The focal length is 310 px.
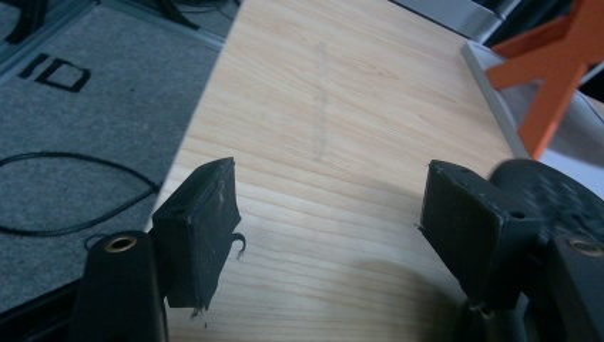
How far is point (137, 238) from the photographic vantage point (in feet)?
0.221

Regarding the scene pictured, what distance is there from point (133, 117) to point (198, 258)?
1.153m

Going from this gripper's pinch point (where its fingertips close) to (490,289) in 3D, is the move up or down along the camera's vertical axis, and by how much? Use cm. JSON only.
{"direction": "down", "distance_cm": 2.1}

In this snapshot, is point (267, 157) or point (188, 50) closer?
point (267, 157)

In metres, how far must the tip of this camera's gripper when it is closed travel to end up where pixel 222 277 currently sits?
0.061

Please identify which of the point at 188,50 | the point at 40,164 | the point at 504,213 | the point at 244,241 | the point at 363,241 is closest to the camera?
the point at 504,213

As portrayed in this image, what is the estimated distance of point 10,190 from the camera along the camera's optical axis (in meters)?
0.800

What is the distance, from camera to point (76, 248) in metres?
0.773

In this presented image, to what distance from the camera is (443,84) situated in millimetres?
342

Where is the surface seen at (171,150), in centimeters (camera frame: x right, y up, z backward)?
(-44.0, 7.1, -104.0)

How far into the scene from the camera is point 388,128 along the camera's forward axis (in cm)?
24.9

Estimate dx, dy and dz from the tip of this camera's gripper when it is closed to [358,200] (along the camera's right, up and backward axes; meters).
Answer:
(0.025, -0.010, -0.077)

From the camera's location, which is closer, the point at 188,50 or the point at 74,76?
the point at 74,76

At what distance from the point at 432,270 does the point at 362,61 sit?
20.6 cm

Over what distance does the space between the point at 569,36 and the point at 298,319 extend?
13.42 inches

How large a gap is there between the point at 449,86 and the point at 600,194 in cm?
18.1

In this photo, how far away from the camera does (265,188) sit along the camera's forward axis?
0.554 ft

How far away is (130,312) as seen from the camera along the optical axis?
4.9 cm

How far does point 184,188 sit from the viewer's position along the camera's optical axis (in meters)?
0.081

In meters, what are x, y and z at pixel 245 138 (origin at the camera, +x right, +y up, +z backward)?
(-0.034, 0.019, -0.185)

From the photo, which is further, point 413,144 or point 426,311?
point 413,144

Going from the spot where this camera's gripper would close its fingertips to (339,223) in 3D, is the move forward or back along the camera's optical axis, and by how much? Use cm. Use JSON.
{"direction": "forward", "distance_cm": 6.1}

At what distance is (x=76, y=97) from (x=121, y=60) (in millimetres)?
259

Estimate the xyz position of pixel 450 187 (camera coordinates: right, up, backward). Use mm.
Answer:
(42, -5, -88)

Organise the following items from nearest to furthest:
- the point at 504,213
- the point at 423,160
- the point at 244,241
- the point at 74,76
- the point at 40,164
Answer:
the point at 504,213
the point at 244,241
the point at 423,160
the point at 40,164
the point at 74,76

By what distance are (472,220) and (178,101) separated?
1.245 m

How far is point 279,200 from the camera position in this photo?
16.8 centimetres
